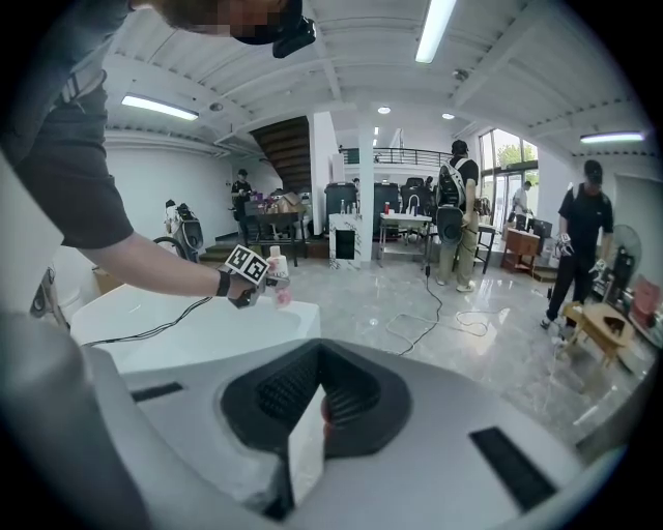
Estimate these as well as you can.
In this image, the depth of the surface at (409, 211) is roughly 2.363 meters.
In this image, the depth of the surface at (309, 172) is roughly 3.790 meters.
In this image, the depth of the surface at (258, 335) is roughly 0.567 meters.
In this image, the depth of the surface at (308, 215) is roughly 3.096 meters.
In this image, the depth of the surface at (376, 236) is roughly 2.681 meters.
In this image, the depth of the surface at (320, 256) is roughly 2.846 meters.
